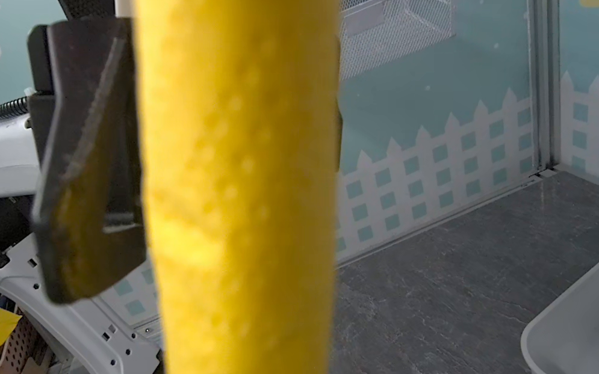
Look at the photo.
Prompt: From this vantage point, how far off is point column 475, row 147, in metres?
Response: 0.833 m

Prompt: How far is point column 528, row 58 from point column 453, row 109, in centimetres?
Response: 15.9 cm

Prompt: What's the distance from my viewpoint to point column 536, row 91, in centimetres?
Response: 80.8 cm

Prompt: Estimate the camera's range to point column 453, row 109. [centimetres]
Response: 79.3 cm

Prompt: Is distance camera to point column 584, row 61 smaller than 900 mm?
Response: Yes

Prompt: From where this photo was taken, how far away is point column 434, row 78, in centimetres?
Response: 76.3 cm

